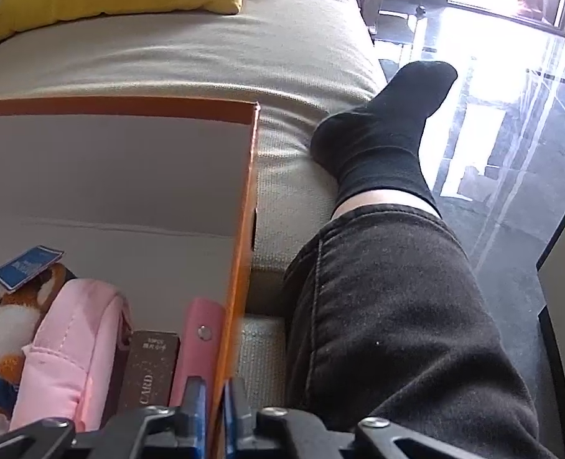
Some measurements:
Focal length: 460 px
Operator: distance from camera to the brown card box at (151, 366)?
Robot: 0.19 m.
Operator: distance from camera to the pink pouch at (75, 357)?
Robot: 0.17 m.
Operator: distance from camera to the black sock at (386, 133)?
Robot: 0.39 m.
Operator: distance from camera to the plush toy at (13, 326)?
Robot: 0.19 m.
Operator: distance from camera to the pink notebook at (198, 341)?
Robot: 0.18 m.
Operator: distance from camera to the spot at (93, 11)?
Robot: 0.62 m.
